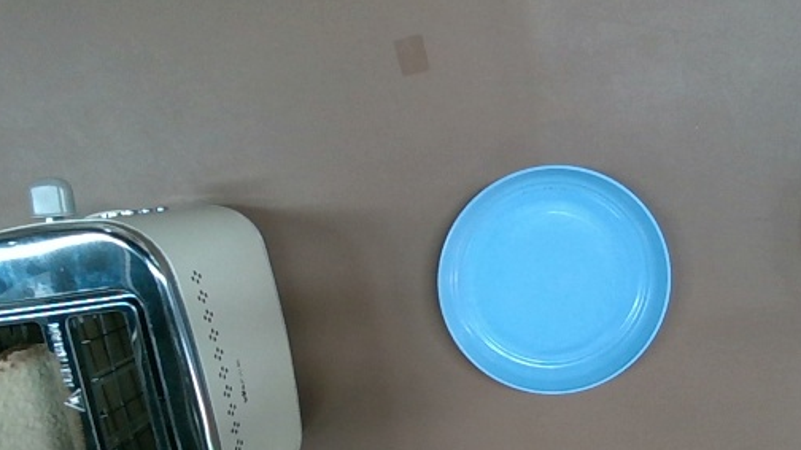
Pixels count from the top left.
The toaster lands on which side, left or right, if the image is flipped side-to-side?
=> right
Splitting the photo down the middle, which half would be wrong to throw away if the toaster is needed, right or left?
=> left
